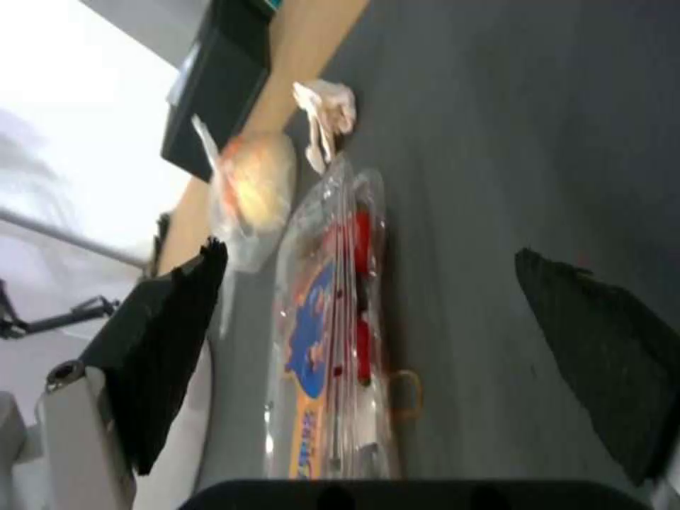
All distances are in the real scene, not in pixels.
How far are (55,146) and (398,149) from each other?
2.689ft

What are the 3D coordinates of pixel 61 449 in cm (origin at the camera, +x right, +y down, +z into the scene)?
(-5.0, 2.6, 6.1)

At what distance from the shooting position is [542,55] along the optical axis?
18.4 centimetres

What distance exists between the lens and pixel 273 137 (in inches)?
14.56

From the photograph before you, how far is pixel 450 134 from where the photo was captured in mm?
219

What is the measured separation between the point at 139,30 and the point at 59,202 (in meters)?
0.435

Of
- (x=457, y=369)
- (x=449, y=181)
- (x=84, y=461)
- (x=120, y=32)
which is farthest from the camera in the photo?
(x=120, y=32)

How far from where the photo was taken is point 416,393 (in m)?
0.194

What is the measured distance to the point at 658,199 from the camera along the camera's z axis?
133 millimetres

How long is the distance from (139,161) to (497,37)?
79.9 cm

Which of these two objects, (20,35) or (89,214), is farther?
(89,214)

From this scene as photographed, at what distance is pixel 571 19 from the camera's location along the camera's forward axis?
0.576 feet

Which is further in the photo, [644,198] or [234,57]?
[234,57]

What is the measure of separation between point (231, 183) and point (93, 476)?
0.982 ft

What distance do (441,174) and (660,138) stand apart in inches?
4.05

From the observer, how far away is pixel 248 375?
0.341 m

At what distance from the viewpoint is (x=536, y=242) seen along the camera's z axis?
16.4 cm

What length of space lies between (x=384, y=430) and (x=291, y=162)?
0.240m

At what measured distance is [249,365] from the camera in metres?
0.345

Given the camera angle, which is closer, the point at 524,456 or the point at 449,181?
the point at 524,456

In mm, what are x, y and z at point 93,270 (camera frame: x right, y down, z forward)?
(-694, 35, 961)

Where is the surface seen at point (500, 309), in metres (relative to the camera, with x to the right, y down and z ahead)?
(0.079, 0.021, 0.169)

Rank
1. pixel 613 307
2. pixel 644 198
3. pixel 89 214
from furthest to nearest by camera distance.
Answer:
pixel 89 214 → pixel 644 198 → pixel 613 307
